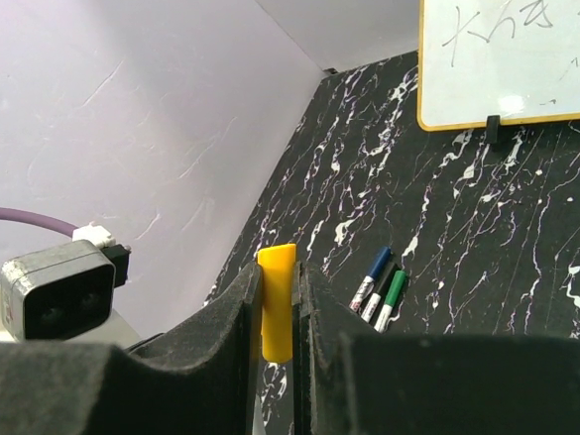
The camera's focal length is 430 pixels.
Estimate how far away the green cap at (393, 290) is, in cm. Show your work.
Physical size ≈ 4.0 cm
Opposite edges: (388, 304), (402, 271)
Size in pixels = sqrt((402 - 388)^2 + (304 - 271)^2) = 36 px
Depth = focal length * physical size / size in pixels = 430 * 4.0 / 36 = 47.8 cm
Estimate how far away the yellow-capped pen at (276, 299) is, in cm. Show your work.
Physical size ≈ 4.1 cm
Opposite edges: (276, 246), (276, 362)
Size in pixels = 362 - 246 = 116 px
Depth = focal length * physical size / size in pixels = 430 * 4.1 / 116 = 15.2 cm
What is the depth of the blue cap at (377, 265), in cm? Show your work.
Physical size ≈ 4.1 cm
Opposite edges: (371, 277), (388, 248)
Size in pixels = sqrt((388 - 371)^2 + (277 - 248)^2) = 34 px
Depth = focal length * physical size / size in pixels = 430 * 4.1 / 34 = 51.9 cm
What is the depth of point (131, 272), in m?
0.718
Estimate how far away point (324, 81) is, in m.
0.888
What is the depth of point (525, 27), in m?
0.444
